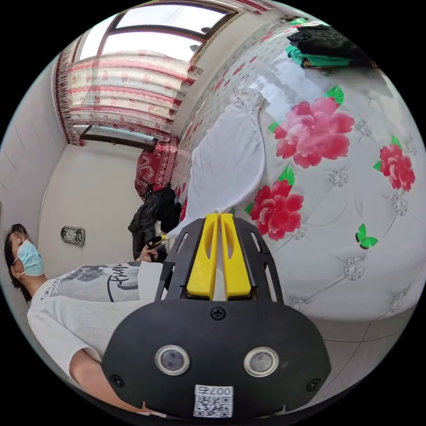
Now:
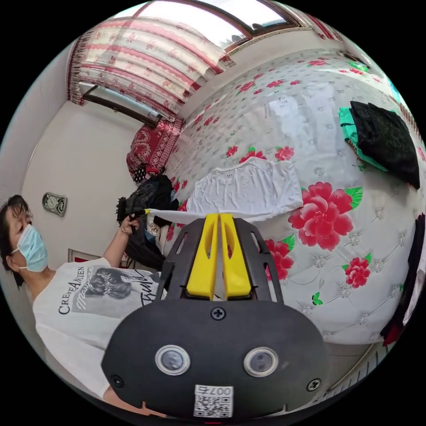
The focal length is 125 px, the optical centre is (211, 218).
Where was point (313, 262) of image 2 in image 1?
[331, 182]
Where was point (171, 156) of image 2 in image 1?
[173, 172]
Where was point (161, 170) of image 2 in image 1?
[167, 186]
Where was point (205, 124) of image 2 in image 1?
[193, 131]
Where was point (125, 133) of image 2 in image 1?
[128, 162]
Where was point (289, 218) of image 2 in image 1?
[277, 152]
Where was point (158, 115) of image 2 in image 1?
[153, 139]
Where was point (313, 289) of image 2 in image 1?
[351, 223]
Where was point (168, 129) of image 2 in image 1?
[166, 149]
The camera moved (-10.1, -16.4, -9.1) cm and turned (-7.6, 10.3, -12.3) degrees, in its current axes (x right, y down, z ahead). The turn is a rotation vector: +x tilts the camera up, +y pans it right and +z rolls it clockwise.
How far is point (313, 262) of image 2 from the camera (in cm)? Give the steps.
In image 1: (331, 182)
Lens distortion: too large to triangulate
Estimated depth ≈ 26.7 cm
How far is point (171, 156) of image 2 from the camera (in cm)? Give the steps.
In image 1: (173, 172)
Lens distortion: too large to triangulate
Estimated depth ≈ 158.9 cm
